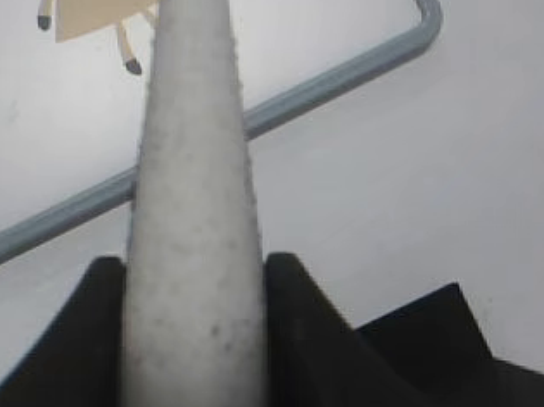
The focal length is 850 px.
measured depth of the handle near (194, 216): 10 cm
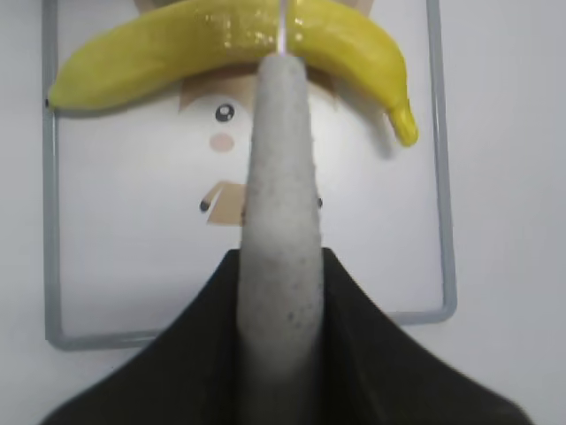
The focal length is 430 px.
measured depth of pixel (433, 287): 25 cm
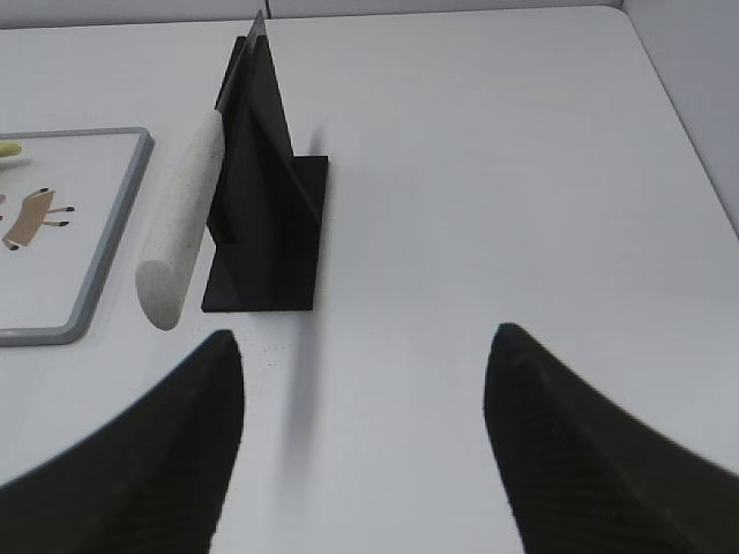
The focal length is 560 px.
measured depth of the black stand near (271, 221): 40 cm
